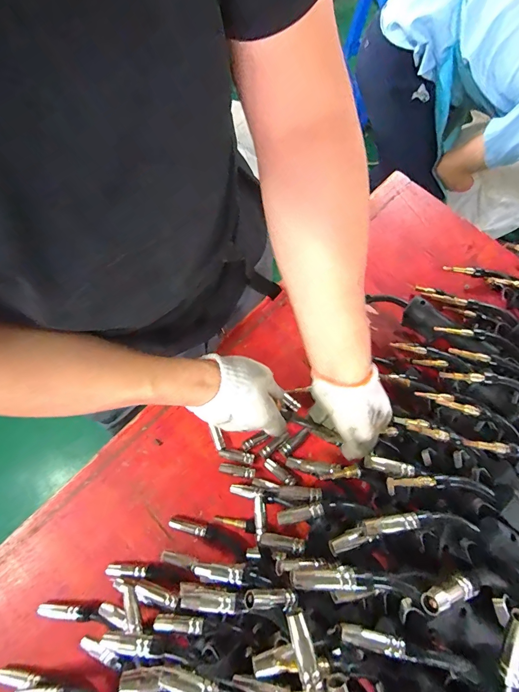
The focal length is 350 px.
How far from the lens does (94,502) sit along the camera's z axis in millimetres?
500

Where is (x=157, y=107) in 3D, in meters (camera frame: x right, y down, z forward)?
(-0.063, -0.148, 0.219)

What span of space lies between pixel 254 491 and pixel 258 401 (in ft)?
0.54

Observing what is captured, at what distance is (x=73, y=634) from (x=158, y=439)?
25.7 cm

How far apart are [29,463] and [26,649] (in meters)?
0.90

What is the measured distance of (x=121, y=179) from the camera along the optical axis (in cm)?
24.1

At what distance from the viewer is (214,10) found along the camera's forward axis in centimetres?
19.1

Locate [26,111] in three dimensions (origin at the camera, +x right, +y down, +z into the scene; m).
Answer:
(-0.124, -0.125, 0.189)

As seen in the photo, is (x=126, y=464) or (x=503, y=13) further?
(x=503, y=13)

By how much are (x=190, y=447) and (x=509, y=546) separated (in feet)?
1.30

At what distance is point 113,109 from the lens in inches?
8.26

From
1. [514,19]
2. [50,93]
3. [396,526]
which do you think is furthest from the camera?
[514,19]

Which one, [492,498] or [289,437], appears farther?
[289,437]

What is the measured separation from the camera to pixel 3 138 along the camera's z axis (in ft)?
0.62

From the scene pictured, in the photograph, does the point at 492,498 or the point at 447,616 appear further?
the point at 492,498

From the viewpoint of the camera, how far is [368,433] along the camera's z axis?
0.38 m

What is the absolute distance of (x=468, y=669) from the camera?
0.30 m

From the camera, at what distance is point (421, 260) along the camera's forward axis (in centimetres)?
66.9

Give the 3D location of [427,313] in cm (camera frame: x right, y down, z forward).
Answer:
(26.1, -5.1, 55.2)

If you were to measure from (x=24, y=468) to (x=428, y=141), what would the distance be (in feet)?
5.27

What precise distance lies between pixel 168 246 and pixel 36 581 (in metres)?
0.49

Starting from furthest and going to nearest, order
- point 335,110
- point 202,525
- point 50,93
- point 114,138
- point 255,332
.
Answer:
point 255,332
point 202,525
point 335,110
point 114,138
point 50,93

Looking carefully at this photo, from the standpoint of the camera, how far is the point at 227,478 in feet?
1.69
